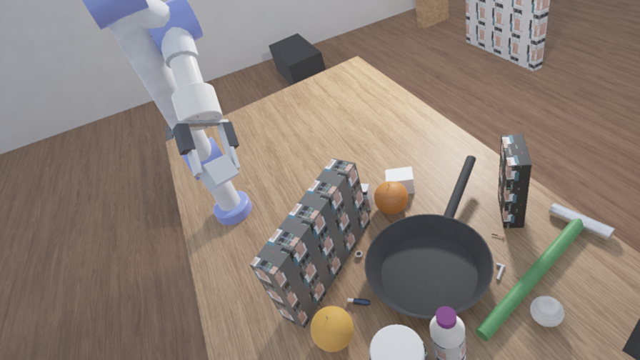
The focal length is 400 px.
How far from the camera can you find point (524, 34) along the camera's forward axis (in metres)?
2.542

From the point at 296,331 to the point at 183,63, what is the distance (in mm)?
534

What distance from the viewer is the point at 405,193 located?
2.970ft

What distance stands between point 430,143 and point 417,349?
630mm

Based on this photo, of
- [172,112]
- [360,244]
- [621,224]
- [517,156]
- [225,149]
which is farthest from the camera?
[621,224]

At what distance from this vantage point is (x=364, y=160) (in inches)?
43.53

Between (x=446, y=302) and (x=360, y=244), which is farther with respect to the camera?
(x=360, y=244)

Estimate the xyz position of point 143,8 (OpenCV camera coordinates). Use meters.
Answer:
(-0.276, -0.269, 0.629)

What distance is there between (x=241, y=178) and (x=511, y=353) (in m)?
0.815

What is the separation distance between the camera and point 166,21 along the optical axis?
0.669 m

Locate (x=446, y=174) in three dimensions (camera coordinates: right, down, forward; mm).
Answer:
(312, -13, 988)

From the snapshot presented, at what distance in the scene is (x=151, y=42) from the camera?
0.679 metres

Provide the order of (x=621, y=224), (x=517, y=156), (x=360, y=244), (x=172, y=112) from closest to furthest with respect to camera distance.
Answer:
(x=517, y=156) → (x=172, y=112) → (x=360, y=244) → (x=621, y=224)

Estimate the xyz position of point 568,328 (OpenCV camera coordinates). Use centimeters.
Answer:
(41.1, 24.6, 66.5)

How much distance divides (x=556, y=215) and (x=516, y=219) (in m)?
0.079

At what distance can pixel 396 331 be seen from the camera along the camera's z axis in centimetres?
60.8

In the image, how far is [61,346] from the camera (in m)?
1.964

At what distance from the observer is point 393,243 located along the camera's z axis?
34.03 inches

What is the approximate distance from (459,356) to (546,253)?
268mm

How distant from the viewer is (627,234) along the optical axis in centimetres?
164.6

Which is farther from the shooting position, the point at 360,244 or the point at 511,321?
the point at 360,244

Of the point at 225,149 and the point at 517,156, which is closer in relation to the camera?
the point at 225,149

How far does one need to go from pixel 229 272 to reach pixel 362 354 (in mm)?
373
